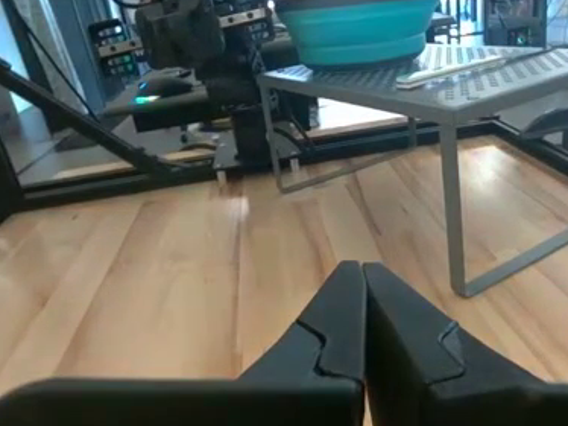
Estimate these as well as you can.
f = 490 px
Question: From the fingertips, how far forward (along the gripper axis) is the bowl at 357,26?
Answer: About 40.0 centimeters.

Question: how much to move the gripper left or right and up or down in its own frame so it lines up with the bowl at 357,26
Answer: Right 2.3 centimeters, up 4.2 centimeters.

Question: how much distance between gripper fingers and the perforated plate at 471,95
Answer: approx 28.1 centimeters

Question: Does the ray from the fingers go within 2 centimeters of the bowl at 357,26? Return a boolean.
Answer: false

